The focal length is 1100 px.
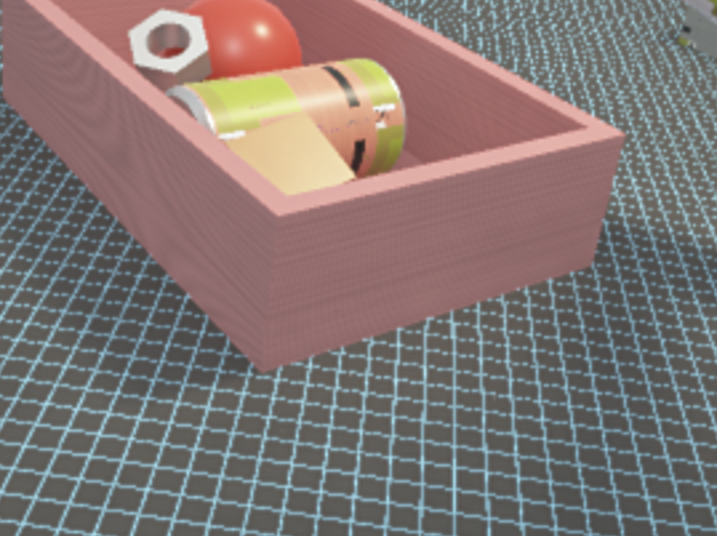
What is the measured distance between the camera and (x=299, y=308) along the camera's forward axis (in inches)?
18.04

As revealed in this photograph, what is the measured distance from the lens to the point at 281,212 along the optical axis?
1.403ft

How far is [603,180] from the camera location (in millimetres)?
544

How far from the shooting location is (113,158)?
542 millimetres

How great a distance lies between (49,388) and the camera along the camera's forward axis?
0.438 metres

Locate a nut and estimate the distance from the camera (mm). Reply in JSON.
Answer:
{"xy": [171, 38], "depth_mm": 586}

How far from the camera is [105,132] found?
543mm

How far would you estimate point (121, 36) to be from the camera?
2.201 feet

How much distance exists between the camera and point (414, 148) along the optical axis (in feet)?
2.133
